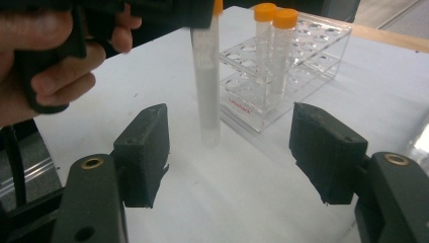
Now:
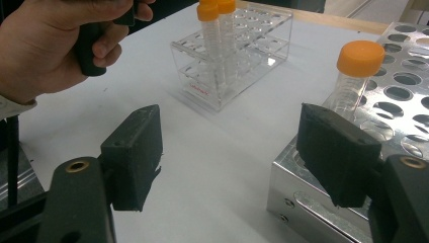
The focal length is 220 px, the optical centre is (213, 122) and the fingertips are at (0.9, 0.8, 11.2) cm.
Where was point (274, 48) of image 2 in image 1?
[324, 65]
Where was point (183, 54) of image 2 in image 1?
[227, 67]
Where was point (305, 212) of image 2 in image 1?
out of view
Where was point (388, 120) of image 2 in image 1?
out of view
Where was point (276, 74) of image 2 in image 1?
[323, 94]
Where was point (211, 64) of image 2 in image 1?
[259, 81]
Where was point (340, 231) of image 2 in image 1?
out of view
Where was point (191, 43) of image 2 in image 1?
[236, 55]
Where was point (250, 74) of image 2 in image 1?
[297, 94]
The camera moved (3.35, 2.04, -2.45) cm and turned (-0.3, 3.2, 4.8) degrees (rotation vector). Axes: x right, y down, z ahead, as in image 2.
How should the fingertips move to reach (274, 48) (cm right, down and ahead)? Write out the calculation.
In image 1: (324, 65)
Lens distortion: small
Without the rotation = (324, 65) rotated by (0.3, -3.2, -4.8) degrees = (304, 57)
Shift in x = 304 - 274 = 30 px
Pixels from centre = 304 - 213 = 91 px
Depth = (focal length * move right - pixels from centre * move ahead) / shift = (220 * 3.35 - 91 * (-2.45)) / 30 = (737 - (-222.95)) / 30 = 959.95 / 30 = 32.0 cm
Right of the camera = (x - centre x) * depth / focal length = (274 - 213) * 32.0 / 220 = 8.9 cm
Down from the camera = (y - centre y) * depth / focal length = (48 - 122) * 32.0 / 220 = -10.8 cm
Offset = (right, down, depth) - fingertips = (8.9, -10.8, 32.0) - (0.9, 0.8, 11.2) = (8.0, -11.6, 20.8) cm
Between the fingers? no
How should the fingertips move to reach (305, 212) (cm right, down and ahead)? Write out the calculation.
In image 1: out of view, so can't triangulate
Estimated depth ~ 14.9 cm
Right of the camera = (x - centre x) * depth / focal length = (305 - 213) * 14.9 / 220 = 6.2 cm
Down from the camera = (y - centre y) * depth / focal length = (212 - 122) * 14.9 / 220 = 6.1 cm
Offset = (right, down, depth) - fingertips = (6.2, 6.1, 14.9) - (0.9, 0.8, 11.2) = (5.3, 5.3, 3.7) cm
Between the fingers? no
